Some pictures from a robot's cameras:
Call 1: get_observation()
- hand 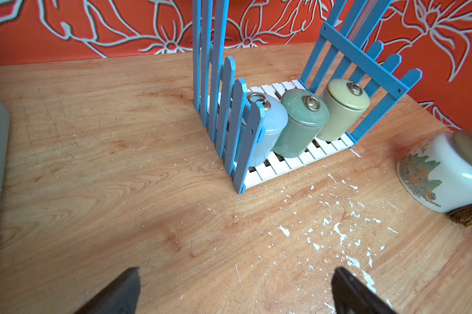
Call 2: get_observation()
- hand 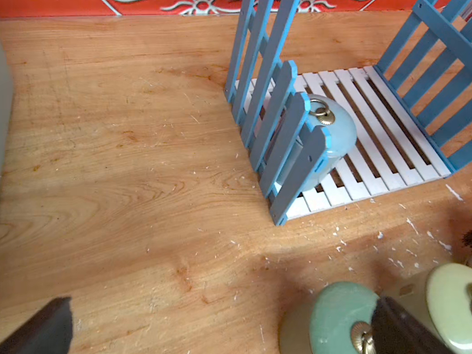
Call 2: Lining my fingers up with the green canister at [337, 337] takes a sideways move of 4 inches right.
